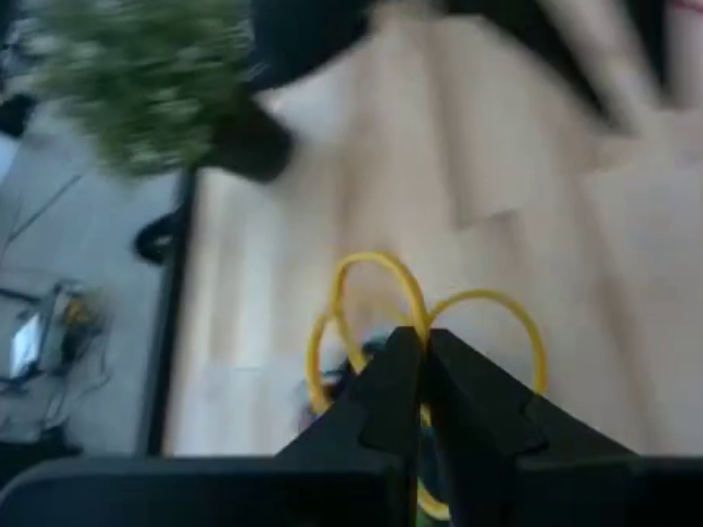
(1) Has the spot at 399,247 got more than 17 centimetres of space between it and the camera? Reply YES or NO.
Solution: YES.
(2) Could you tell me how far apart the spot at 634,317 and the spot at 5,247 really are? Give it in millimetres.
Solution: Roughly 4864 millimetres.
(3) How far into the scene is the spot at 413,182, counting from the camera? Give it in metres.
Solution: Roughly 0.364 metres.
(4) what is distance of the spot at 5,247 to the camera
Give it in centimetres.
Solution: Roughly 415.1 centimetres.
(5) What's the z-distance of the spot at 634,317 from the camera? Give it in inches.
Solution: Roughly 9.2 inches.
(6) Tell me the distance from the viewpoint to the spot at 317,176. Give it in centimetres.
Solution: Roughly 44.5 centimetres.
